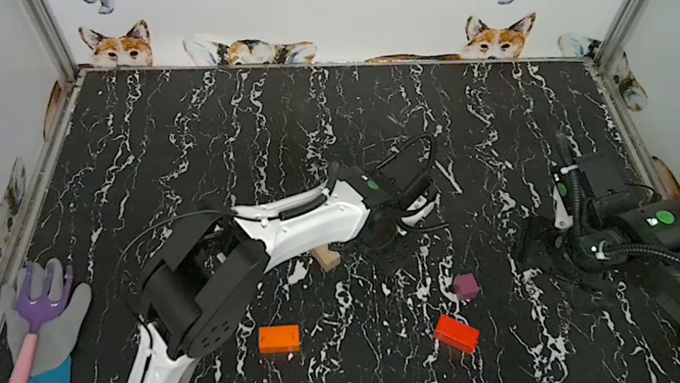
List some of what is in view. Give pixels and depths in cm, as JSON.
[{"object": "orange block", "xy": [274, 340], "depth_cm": 85.1}]
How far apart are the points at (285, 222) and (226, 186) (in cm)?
49.7
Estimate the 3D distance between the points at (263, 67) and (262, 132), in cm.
19.6
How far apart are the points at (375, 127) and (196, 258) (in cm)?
63.0
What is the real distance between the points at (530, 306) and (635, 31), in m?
0.647
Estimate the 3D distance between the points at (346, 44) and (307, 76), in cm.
11.9
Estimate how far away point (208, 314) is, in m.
0.509
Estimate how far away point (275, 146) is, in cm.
110.9
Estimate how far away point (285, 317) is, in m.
0.894
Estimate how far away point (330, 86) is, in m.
1.209
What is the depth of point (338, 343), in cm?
86.4
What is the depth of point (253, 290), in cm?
52.8
